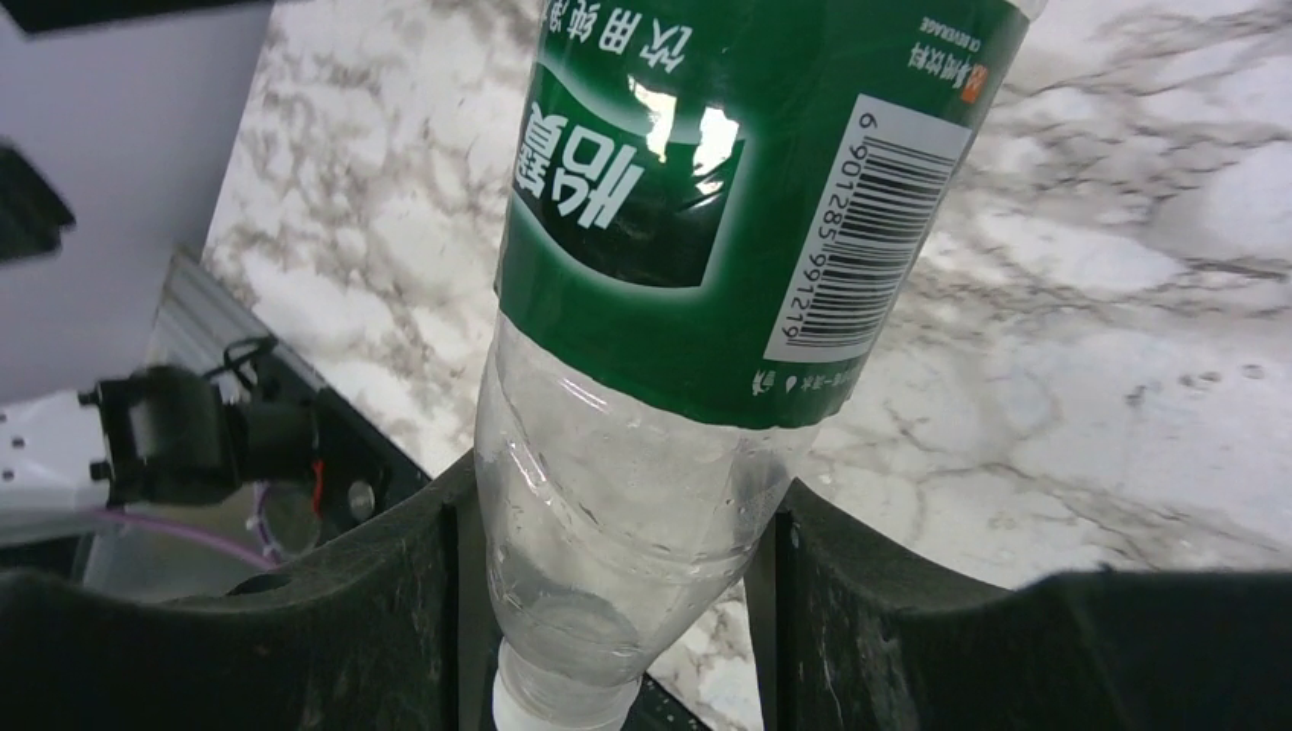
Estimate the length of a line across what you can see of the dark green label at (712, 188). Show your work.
Physical size ≈ 5.1 cm
Edge pixels: (518, 157), (930, 223)
Apparent size = sqrt((930 - 518)^2 + (223 - 157)^2) = 417 px
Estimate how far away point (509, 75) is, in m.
0.44
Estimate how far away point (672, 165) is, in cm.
7.1
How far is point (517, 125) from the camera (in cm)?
43.2
